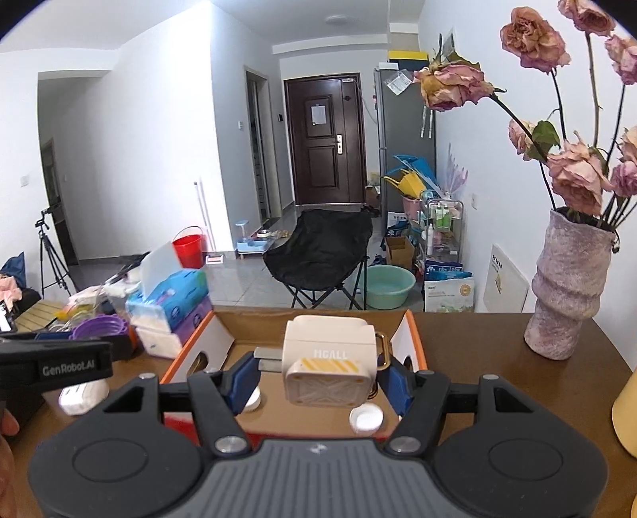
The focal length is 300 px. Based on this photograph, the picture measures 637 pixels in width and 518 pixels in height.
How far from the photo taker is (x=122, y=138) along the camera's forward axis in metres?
2.400

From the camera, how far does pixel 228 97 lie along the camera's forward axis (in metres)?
2.418

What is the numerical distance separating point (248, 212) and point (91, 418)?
10.899 ft

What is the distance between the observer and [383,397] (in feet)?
1.250

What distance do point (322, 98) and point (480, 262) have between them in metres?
3.736

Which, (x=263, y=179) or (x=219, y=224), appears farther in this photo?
(x=263, y=179)

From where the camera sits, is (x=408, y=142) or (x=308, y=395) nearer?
(x=308, y=395)

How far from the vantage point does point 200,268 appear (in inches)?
109.74

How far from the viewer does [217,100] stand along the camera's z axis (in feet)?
7.340

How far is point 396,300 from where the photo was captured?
1.842 meters

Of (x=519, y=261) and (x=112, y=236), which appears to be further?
(x=112, y=236)

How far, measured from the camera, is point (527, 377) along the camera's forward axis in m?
0.369

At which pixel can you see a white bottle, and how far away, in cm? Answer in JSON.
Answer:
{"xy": [82, 395], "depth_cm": 33.4}

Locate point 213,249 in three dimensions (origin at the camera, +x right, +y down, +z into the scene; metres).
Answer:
(-1.093, -0.395, 2.891)

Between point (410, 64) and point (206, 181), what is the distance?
7.510 ft

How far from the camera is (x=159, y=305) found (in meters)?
0.420

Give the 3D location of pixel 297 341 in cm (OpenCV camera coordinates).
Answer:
(-0.9, 2.2, 12.1)

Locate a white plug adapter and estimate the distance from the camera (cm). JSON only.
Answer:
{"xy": [329, 359], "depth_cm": 11.5}

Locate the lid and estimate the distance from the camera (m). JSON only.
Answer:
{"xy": [100, 327], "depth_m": 0.196}

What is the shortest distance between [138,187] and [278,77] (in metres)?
2.687
